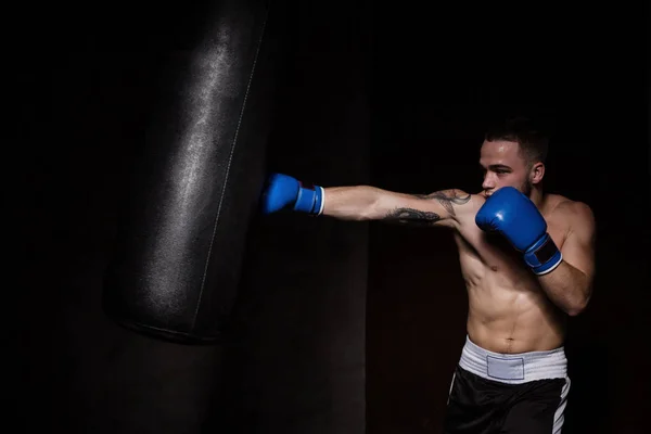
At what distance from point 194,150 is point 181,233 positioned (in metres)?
0.26

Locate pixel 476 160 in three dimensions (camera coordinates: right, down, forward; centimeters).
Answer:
(84, -32, 362)

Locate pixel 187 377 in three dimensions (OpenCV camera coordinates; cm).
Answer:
(-70, 81, 330)

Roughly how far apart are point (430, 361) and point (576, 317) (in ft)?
2.88

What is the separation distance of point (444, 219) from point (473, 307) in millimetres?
422

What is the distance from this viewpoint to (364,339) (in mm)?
4023

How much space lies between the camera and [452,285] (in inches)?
146

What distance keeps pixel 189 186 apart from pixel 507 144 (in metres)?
1.33

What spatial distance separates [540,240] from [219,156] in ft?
3.86

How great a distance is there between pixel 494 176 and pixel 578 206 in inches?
17.2

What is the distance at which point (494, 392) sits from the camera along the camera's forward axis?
2.69 m

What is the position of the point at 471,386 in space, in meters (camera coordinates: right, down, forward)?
(0.62, 0.72, 2.77)

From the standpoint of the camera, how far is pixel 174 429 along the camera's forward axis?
3246mm

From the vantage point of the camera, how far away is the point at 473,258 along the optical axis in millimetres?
2779

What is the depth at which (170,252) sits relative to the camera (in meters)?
1.99

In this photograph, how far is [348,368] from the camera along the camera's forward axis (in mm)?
3959

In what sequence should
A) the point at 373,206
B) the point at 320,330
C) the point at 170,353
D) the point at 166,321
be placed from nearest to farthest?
the point at 166,321, the point at 373,206, the point at 170,353, the point at 320,330

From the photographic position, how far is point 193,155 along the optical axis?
2.00m

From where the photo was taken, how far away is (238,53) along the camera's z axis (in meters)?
2.02

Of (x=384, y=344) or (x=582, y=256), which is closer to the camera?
(x=582, y=256)

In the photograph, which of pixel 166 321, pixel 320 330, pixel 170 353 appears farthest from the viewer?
pixel 320 330

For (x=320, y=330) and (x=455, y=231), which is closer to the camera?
(x=455, y=231)

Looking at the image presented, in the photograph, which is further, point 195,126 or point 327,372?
point 327,372
